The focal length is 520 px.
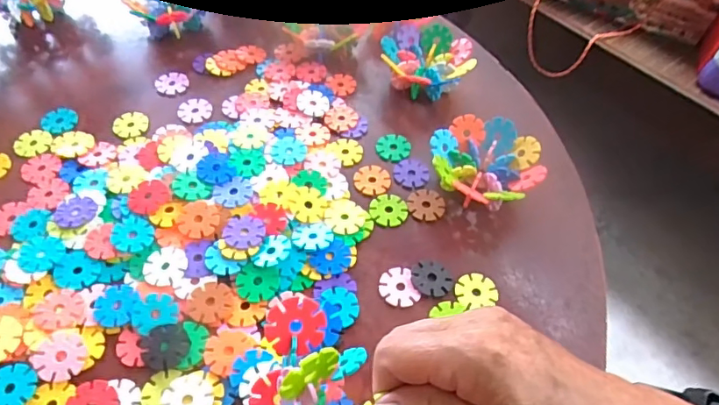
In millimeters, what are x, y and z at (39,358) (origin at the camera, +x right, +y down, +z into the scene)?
(-210, 103, 340)

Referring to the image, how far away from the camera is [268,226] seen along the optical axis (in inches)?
15.85

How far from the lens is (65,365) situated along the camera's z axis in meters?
0.341

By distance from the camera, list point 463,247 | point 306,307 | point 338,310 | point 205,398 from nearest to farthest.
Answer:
point 306,307
point 205,398
point 338,310
point 463,247

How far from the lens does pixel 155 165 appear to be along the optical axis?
44.0cm

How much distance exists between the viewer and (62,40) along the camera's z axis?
56.9 centimetres

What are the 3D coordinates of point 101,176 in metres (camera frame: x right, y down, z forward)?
(-0.217, -0.022, 0.434)

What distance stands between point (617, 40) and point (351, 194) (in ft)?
2.323

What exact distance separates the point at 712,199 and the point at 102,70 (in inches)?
40.69

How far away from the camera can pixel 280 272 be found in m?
0.385

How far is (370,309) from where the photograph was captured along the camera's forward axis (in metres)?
0.377

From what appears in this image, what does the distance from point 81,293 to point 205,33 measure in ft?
1.053

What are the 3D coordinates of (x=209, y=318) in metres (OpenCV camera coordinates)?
(-0.106, 0.082, 0.365)

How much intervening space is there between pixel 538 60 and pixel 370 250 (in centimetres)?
72.8

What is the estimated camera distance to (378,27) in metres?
0.548

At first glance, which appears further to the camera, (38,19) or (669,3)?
(669,3)

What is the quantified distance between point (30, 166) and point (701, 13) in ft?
3.315

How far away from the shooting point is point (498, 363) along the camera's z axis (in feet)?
0.663

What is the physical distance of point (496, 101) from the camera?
0.509 metres

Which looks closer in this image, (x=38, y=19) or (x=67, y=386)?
(x=67, y=386)

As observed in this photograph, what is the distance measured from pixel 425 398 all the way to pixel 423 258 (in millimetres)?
189

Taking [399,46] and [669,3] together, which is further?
[669,3]

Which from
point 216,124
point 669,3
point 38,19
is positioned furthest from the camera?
point 669,3
